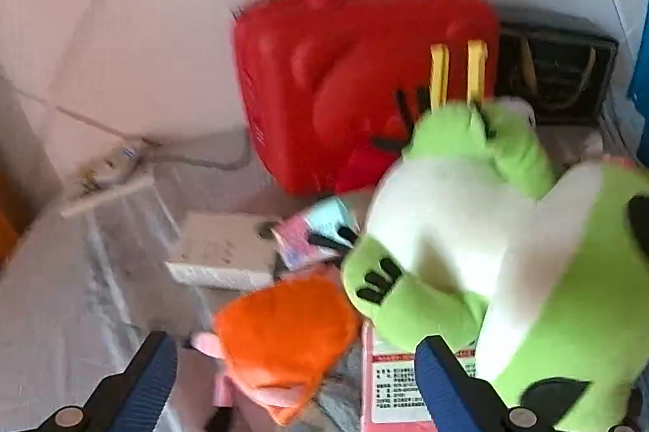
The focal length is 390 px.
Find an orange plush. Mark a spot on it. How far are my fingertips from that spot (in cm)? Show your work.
Where the fingertips would meet: at (291, 336), depth ~ 13.1 cm
Orange plush: at (288, 346), depth ~ 23.3 cm
Ahead = object depth - fingertip depth = 23.3 - 13.1 = 10.2 cm
Right of the fingertips ~ -0.2 cm
Down from the fingertips ~ 3.4 cm
Straight-line distance = sqrt(ahead**2 + right**2 + down**2) = sqrt(10.2**2 + (-0.2)**2 + 3.4**2) = 10.8 cm
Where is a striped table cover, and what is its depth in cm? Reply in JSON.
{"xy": [84, 315], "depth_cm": 35.7}
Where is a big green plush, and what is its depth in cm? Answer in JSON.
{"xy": [517, 264], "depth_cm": 13.2}
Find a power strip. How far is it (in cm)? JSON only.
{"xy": [109, 181], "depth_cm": 48.3}
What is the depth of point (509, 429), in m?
0.065
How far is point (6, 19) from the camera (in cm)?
37.6
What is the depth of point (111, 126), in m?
0.545
